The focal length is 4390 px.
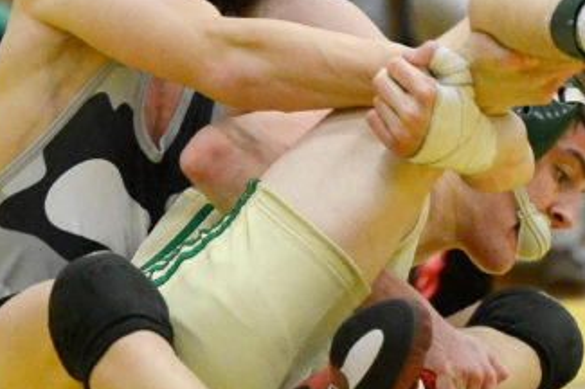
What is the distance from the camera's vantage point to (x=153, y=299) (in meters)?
4.39

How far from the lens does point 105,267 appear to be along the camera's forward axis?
4.38 m

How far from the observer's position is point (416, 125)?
456 cm

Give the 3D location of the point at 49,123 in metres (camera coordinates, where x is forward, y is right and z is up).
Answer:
(5.13, -0.28, 0.08)

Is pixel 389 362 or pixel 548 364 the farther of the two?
pixel 548 364

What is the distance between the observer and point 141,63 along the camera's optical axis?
16.4 feet

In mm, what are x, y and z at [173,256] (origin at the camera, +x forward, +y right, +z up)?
(4769, -129, -67)

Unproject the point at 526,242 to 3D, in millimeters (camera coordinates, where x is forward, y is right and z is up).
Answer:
(5542, 296, -60)

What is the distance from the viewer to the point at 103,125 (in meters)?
5.15

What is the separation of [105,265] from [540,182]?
1413 mm

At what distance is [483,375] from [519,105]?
0.30m

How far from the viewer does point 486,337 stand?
5.18 metres

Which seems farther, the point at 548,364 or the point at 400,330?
the point at 548,364

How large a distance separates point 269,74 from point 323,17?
1.60ft

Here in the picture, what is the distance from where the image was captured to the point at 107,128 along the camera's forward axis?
16.9ft

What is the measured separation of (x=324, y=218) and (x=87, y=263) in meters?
0.32

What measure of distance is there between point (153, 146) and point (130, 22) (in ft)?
0.96

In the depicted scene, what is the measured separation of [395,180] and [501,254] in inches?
37.2

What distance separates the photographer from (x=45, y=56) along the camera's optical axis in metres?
5.18

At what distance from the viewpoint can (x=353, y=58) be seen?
4.80 meters

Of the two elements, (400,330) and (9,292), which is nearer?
(400,330)
